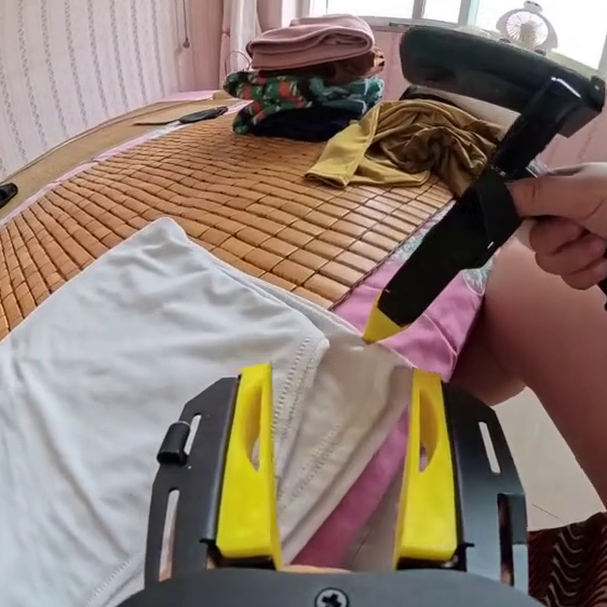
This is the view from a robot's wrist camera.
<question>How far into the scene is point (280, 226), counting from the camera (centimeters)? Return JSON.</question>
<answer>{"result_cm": 36.4}</answer>
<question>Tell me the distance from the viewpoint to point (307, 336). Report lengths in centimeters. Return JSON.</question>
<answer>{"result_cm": 23.3}</answer>
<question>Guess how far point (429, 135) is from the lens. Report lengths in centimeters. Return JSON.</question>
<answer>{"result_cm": 45.9}</answer>
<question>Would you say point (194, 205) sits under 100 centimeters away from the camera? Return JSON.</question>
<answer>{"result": true}</answer>
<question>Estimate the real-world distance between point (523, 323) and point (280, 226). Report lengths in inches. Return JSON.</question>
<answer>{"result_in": 11.5}</answer>
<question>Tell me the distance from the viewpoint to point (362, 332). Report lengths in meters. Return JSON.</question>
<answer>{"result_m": 0.244}</answer>
